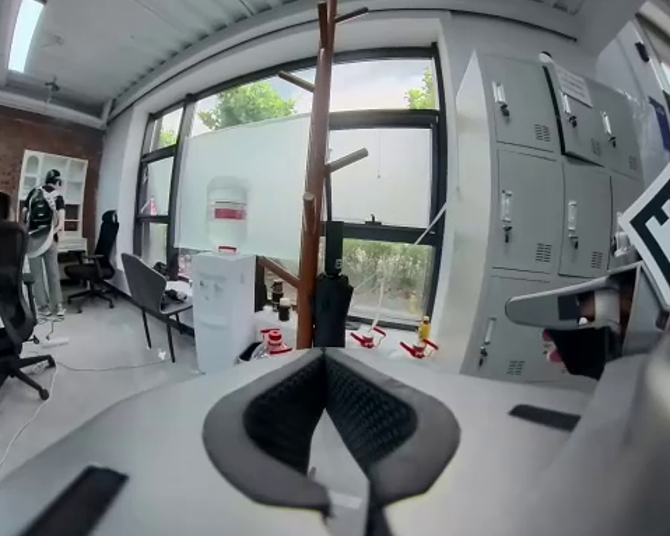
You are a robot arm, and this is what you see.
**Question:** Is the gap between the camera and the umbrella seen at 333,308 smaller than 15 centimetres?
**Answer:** No.

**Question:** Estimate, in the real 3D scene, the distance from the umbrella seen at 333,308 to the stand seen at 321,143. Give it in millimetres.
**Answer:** 299 millimetres.

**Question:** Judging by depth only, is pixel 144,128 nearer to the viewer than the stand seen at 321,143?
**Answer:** No.

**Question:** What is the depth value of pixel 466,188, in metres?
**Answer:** 0.86 metres.

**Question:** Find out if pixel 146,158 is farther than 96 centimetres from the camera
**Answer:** Yes.

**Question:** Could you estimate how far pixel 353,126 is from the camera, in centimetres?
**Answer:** 135 centimetres.

